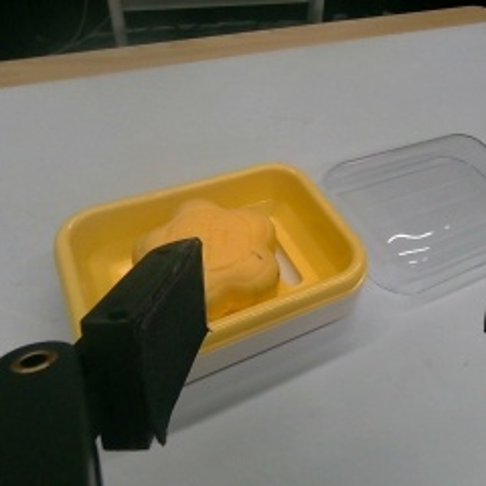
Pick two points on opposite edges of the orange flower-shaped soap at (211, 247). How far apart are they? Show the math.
Actual span ≈ 5.6 cm
Edge pixels: (175, 219), (272, 295)
Apparent span = √((272 − 175)² + (295 − 219)²) = 123 px
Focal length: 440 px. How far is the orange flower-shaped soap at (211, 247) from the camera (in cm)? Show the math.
Depth = focal length × actual span / apparent span = 440 × 5.6 / 123 = 20.0 cm
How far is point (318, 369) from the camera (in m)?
0.20
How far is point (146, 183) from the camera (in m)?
0.28
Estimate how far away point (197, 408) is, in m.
0.19
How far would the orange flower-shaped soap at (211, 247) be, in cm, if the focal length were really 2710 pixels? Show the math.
Depth = focal length × actual span / apparent span = 2710 × 5.6 / 123 = 123.4 cm
